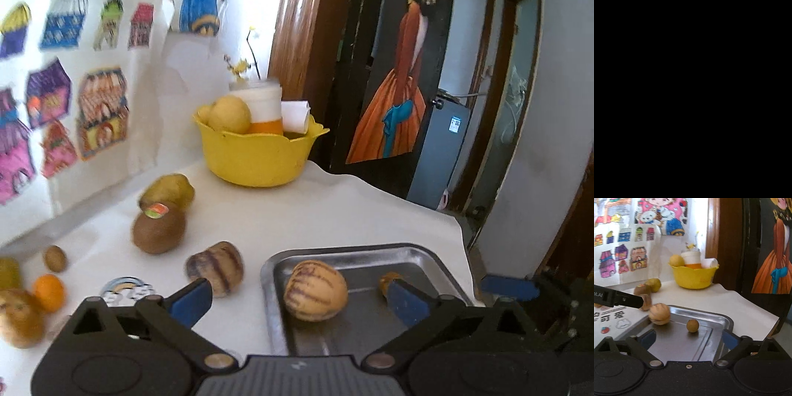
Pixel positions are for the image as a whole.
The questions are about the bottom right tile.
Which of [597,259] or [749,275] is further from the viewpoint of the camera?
[749,275]

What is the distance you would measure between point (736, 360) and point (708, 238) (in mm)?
558

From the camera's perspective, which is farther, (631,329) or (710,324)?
(710,324)

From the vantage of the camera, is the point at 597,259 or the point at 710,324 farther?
the point at 597,259

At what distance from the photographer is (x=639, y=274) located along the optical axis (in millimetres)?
454

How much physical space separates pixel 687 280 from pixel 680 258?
0.09m

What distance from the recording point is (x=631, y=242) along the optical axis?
382 millimetres

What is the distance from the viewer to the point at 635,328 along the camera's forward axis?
0.729 ft

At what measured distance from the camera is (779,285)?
0.76 m

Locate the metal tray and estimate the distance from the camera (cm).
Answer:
[726,320], 25.3 cm

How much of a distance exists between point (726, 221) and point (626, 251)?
478 mm

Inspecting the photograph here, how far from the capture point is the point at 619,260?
37.7cm

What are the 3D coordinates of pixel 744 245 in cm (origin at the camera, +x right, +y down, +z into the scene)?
(30.9, -30.7, 57.9)

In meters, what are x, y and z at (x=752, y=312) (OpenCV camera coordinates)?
(0.191, 0.049, 0.331)

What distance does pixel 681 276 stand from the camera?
0.43 meters

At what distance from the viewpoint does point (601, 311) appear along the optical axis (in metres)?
0.28

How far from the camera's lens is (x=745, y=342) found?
3.11 inches

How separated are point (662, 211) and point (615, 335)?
0.52 meters
